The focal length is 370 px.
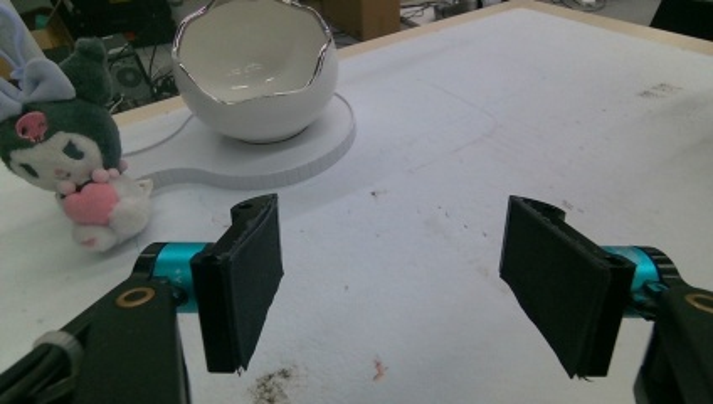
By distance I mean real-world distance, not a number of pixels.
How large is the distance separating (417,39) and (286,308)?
46.5 centimetres

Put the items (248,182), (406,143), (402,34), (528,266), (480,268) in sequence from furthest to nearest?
(402,34) → (406,143) → (248,182) → (480,268) → (528,266)

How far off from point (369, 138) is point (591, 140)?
204mm

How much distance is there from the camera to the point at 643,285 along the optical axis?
7.4 centimetres

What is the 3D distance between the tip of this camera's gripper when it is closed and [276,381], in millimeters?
122

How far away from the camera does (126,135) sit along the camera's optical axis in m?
0.360

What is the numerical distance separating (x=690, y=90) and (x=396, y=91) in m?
0.318

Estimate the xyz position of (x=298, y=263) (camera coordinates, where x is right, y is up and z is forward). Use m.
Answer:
(-0.037, -0.041, 0.240)

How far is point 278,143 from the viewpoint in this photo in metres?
0.325

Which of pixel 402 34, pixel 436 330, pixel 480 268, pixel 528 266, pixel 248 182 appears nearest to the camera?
pixel 528 266

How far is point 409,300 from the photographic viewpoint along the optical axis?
216 mm

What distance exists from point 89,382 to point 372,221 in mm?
225

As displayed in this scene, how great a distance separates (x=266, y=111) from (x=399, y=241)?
0.139m

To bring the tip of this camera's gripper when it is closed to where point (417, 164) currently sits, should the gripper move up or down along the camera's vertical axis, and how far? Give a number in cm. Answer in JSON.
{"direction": "up", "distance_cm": 3.9}

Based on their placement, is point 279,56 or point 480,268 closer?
point 480,268

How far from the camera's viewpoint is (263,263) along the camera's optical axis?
8.7 cm

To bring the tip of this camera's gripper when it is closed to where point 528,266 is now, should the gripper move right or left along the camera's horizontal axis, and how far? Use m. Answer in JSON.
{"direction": "right", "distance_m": 0.033}

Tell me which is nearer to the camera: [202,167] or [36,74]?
[36,74]

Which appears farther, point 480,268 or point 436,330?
point 480,268

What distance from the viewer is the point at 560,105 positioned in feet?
1.254

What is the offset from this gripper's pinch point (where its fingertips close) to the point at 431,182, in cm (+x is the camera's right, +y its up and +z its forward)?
(5.2, 2.2, 18.4)

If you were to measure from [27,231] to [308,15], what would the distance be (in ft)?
0.922

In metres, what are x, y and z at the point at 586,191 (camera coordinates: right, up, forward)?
(0.180, 0.008, 0.281)

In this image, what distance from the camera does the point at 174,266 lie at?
0.077 meters

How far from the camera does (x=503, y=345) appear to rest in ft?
0.635

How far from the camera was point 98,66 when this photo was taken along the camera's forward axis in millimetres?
234

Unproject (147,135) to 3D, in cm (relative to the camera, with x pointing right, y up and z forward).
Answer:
(-20.3, 6.4, 35.4)
